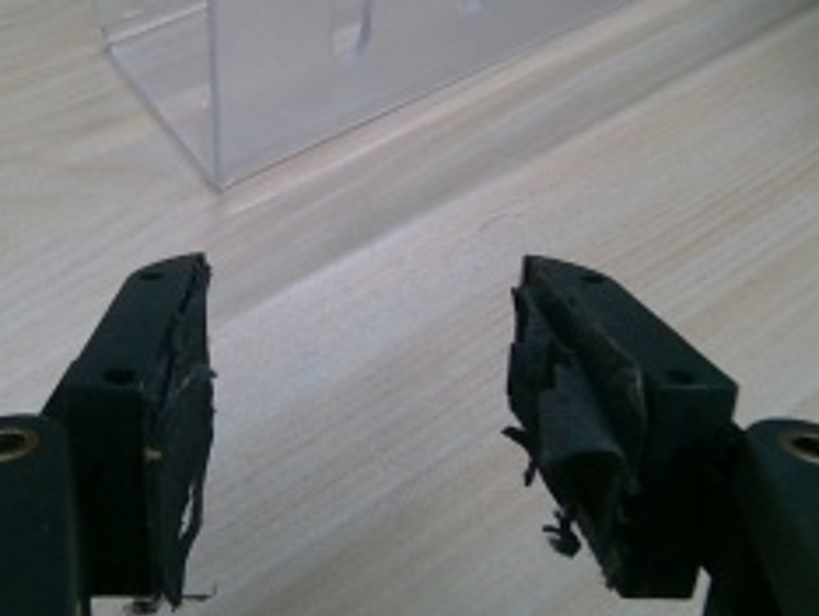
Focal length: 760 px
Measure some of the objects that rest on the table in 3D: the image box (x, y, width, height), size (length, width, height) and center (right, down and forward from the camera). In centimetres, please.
black plastic part: [508, 256, 230, 342]; [4.9, 1.7, 7.2]; [2.1, 2.2, 12.5] cm

